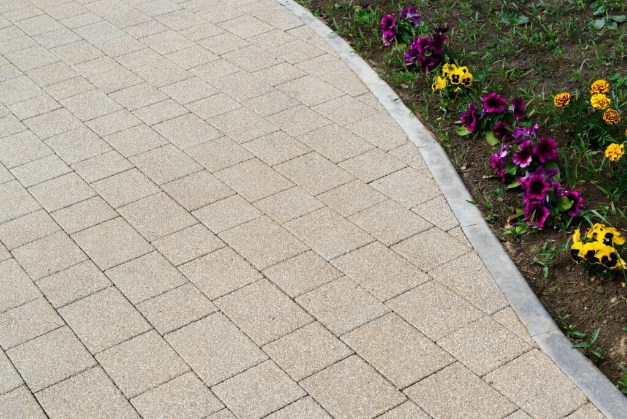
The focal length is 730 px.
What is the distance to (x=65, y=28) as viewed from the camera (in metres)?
8.64

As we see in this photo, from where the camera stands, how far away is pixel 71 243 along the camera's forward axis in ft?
16.5

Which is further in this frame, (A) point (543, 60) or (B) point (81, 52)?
(B) point (81, 52)

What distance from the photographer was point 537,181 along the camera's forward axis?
481cm

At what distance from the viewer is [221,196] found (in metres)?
5.43

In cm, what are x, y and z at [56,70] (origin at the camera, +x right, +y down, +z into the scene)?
(-269, -145, 762)

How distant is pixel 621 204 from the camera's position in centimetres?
485

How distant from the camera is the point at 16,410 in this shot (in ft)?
12.4

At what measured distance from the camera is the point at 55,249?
4988 millimetres

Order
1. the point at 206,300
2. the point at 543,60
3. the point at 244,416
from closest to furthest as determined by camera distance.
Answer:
the point at 244,416 → the point at 206,300 → the point at 543,60

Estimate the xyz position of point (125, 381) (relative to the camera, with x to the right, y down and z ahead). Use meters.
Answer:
(-1.01, 0.92, 3.90)

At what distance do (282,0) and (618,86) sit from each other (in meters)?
4.46

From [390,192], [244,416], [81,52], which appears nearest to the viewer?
[244,416]

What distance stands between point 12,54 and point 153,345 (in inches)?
208

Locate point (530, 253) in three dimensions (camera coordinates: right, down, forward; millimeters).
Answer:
(1398, 286, 4684)

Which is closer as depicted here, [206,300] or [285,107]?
[206,300]

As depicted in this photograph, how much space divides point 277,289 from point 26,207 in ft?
7.28

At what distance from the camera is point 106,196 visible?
5.52 m

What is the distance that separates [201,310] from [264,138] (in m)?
2.17

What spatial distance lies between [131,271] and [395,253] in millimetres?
1722

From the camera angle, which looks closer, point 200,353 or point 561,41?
point 200,353

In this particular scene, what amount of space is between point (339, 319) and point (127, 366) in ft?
3.99

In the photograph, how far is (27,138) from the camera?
6414mm
